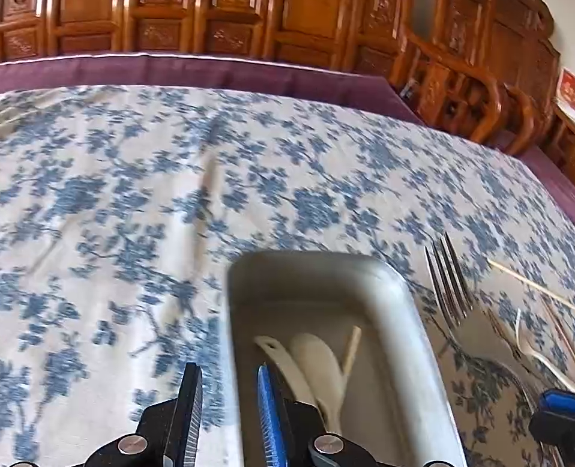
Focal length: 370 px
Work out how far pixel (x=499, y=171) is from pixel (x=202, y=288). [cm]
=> 60.0 cm
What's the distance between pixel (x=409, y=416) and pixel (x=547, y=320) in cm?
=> 25.9 cm
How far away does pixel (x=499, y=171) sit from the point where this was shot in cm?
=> 60.7 cm
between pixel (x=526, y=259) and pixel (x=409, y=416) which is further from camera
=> pixel (x=526, y=259)
